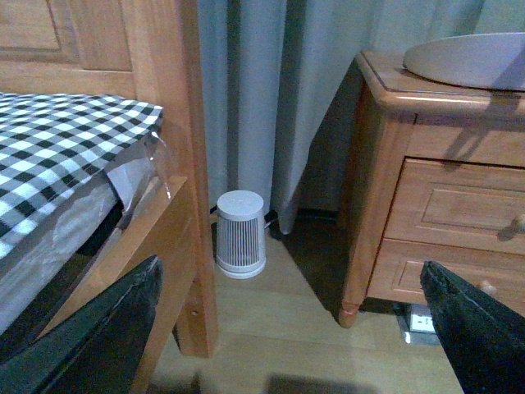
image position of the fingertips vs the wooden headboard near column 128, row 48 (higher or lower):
Lower.
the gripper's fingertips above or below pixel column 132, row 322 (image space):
Above.
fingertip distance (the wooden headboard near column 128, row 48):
13.1 in.
